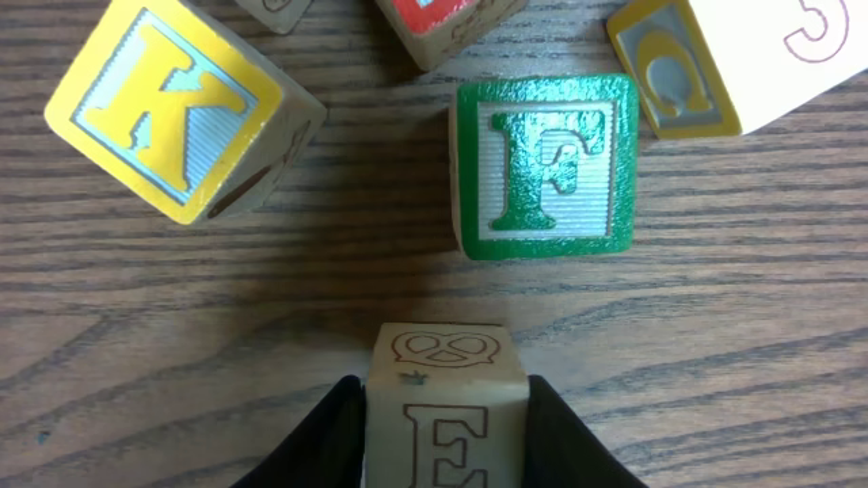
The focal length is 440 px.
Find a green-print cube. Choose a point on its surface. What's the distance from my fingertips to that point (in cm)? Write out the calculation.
Where the fingertips would meet: pixel (431, 400), depth ≈ 9.5 cm
Green-print cube: pixel (544, 129), depth ≈ 7.0 cm
Ahead = object depth - fingertip depth = 7.0 - 9.5 = -2.5 cm
Right of the fingertips ≈ 1.8 cm
Down from the fingertips ≈ -5.2 cm
Total distance = sqrt(ahead^2 + right^2 + down^2) = sqrt((-2.5)^2 + 1.8^2 + (-5.2)^2) = 6.0 cm
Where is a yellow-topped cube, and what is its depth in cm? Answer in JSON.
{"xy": [176, 107], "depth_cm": 7.1}
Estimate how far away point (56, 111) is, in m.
0.070
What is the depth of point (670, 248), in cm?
10.6
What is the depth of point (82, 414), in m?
0.114
